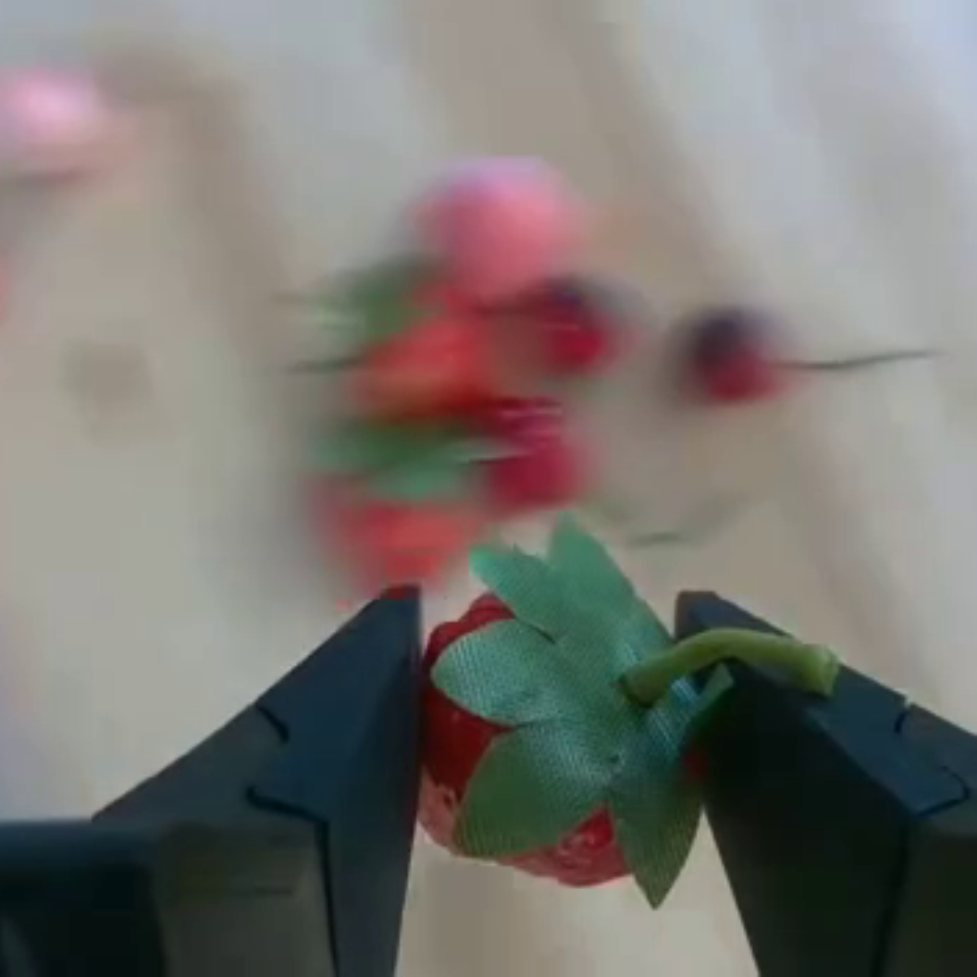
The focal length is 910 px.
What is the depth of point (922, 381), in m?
0.20
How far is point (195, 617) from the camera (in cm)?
20.4
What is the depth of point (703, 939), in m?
0.18
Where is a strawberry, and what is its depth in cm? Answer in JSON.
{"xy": [567, 703], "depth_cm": 9.0}
